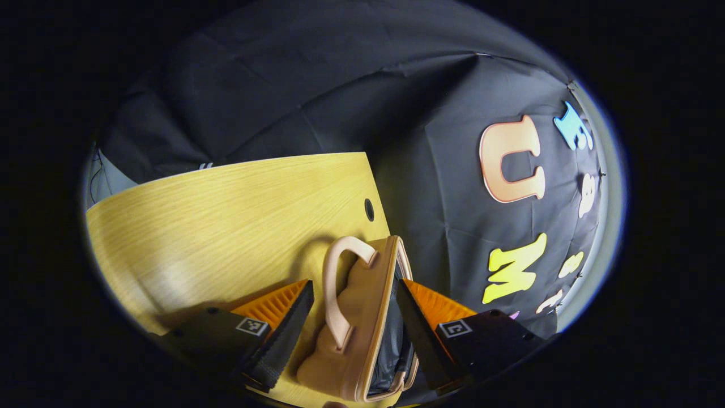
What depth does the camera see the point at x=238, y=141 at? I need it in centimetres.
roughly 43 centimetres
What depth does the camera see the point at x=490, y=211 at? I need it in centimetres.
roughly 42 centimetres
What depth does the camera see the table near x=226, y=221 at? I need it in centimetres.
roughly 9 centimetres
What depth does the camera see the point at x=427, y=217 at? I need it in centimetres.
roughly 47 centimetres
